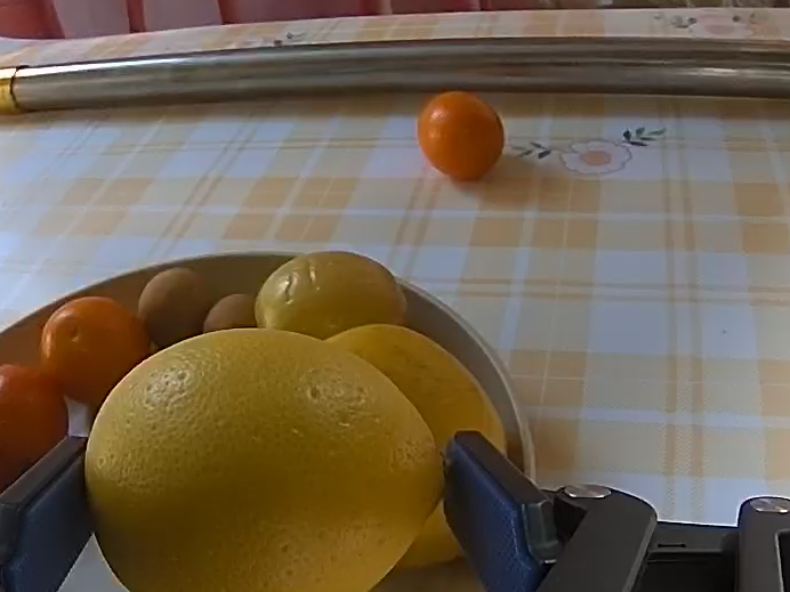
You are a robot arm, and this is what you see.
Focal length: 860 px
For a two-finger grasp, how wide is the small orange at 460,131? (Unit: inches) 1.5
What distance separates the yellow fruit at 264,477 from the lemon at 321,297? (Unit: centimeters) 13.0
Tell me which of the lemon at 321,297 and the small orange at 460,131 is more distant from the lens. small orange
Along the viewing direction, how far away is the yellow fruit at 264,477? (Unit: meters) 0.114
